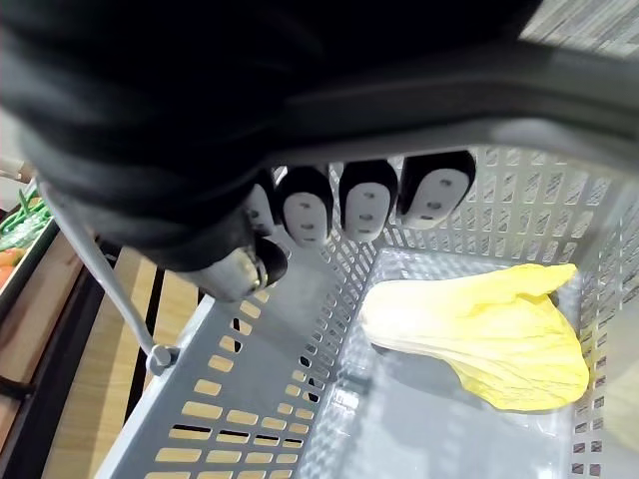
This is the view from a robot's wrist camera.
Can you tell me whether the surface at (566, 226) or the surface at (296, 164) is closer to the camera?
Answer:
the surface at (296, 164)
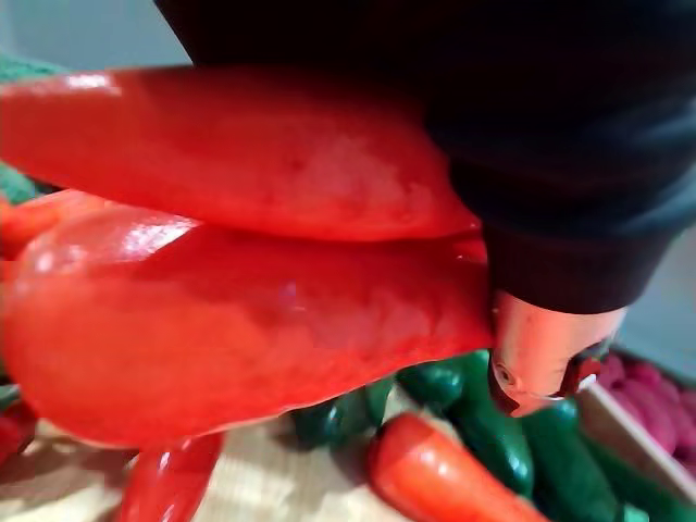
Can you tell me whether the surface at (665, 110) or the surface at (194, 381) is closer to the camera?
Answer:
the surface at (665, 110)
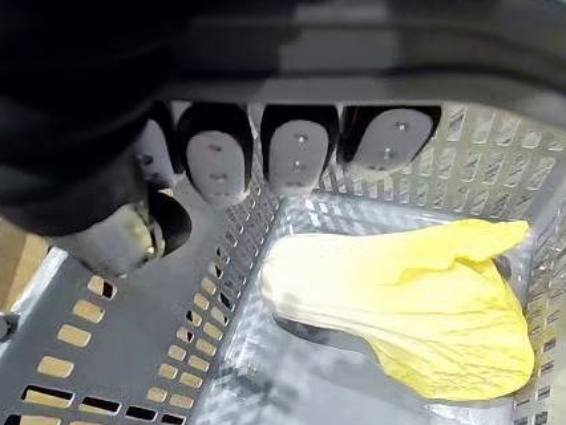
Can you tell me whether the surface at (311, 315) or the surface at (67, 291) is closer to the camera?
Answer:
the surface at (67, 291)
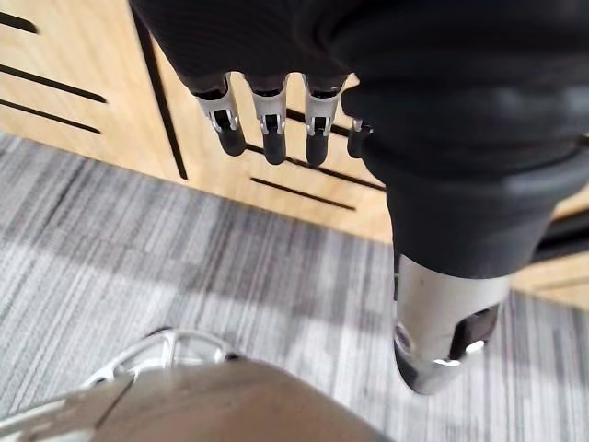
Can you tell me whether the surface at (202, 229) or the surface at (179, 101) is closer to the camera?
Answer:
the surface at (179, 101)
